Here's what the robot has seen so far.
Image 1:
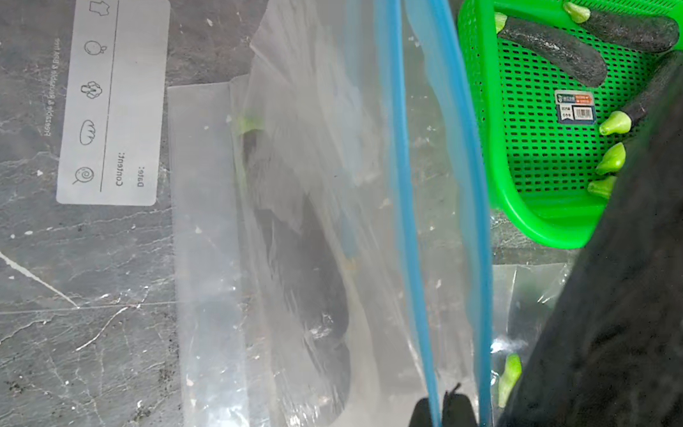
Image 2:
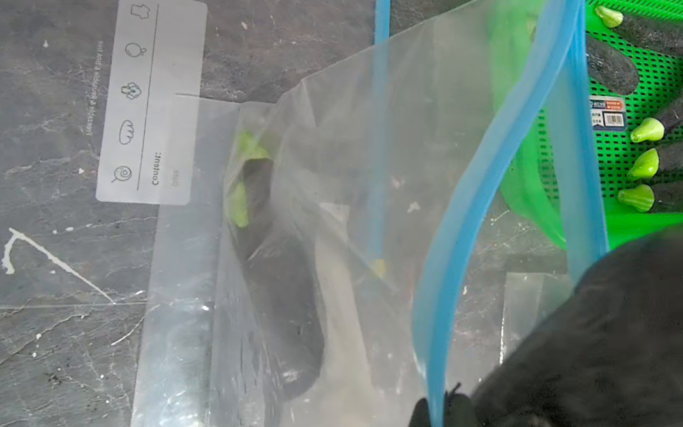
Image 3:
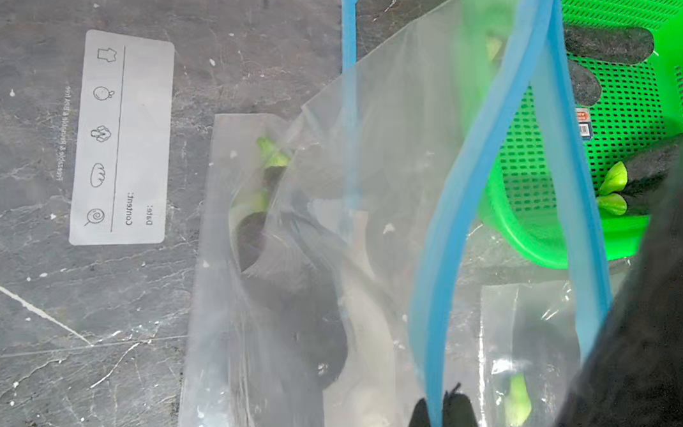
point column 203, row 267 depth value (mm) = 341
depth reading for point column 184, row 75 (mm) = 354
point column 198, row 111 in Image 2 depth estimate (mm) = 334
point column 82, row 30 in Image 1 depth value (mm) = 329
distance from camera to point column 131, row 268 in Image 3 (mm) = 333
